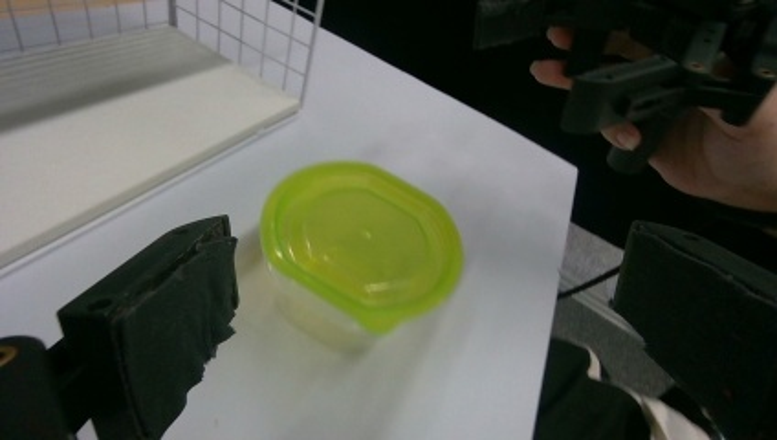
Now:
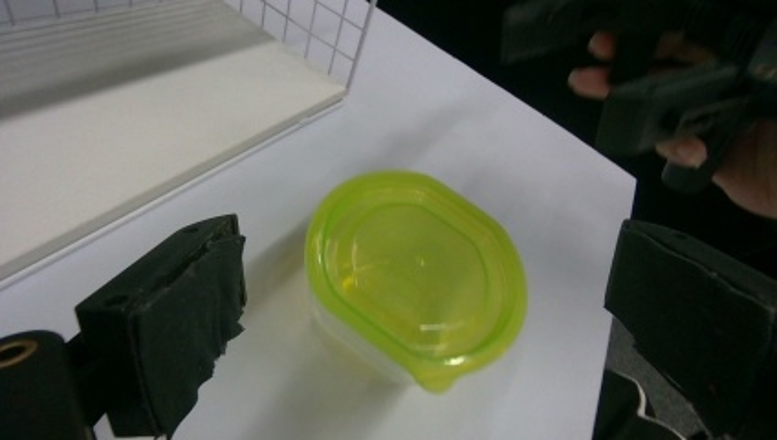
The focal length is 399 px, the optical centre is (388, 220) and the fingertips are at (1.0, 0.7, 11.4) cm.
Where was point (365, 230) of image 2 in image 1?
[315, 212]
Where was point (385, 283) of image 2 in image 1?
[338, 255]
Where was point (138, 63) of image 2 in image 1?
[101, 87]
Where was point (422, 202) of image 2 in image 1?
[366, 186]
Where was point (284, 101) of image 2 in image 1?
[242, 114]
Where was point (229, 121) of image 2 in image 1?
[191, 134]
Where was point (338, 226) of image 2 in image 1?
[289, 211]
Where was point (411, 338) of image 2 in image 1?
[363, 295]
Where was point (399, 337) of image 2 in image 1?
[353, 296]
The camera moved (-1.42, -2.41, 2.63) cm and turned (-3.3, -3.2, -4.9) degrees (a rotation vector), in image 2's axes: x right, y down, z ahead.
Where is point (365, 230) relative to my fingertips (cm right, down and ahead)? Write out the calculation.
In image 1: (315, 212)
Lens distortion: small
Corrected for the turn = (315, 212) rotated by (3.3, 3.2, 4.9) degrees = (340, 184)
Parallax in y = 184 − 230 = -46 px
Pixels from centre = 184 − 220 = -36 px
Depth = (focal length × move down − pixels from centre × move ahead) ÷ parallax = (399 × (-2.41) − (-36) × 2.63) ÷ (-46) = (-961.59 − (-94.68)) ÷ (-46) = -866.91 ÷ (-46) = 18.8 cm
Right of the camera = (x − centre x) × depth ÷ focal length = (365 − 388) × 18.8 ÷ 399 = -1.1 cm
Down from the camera = (y − centre y) × depth ÷ focal length = (230 − 220) × 18.8 ÷ 399 = 0.5 cm
Offset = (right, down, depth) − fingertips = (-1.1, 0.5, 18.8) − (1.0, 0.7, 11.4) = (-2.1, -0.2, 7.4) cm
Between the fingers? no
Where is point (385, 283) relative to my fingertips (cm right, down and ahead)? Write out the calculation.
In image 1: (338, 255)
Lens distortion: small
Corrected for the turn = (338, 255) rotated by (3.3, 3.2, 4.9) degrees = (359, 228)
Parallax in y = 228 − 283 = -55 px
Pixels from centre = 228 − 220 = 8 px
Depth = (focal length × move down − pixels from centre × move ahead) ÷ parallax = (399 × (-2.41) − 8 × 2.63) ÷ (-55) = (-961.59 − 21.04) ÷ (-55) = -982.63 ÷ (-55) = 17.9 cm
Right of the camera = (x − centre x) × depth ÷ focal length = (385 − 388) × 17.9 ÷ 399 = -0.1 cm
Down from the camera = (y − centre y) × depth ÷ focal length = (283 − 220) × 17.9 ÷ 399 = 2.8 cm
Offset = (right, down, depth) − fingertips = (-0.1, 2.8, 17.9) − (1.0, 0.7, 11.4) = (-1.1, 2.1, 6.5) cm
Between the fingers? no
